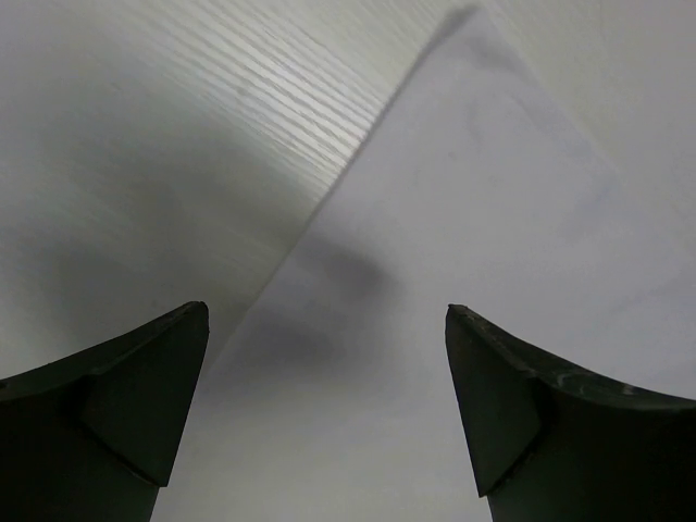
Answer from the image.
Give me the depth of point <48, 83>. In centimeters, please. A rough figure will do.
about 14 cm
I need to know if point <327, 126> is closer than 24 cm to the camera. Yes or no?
yes
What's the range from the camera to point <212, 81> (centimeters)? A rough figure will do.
about 16 cm
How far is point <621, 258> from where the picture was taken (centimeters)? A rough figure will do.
about 22 cm
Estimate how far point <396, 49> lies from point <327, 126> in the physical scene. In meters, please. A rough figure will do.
about 0.04 m
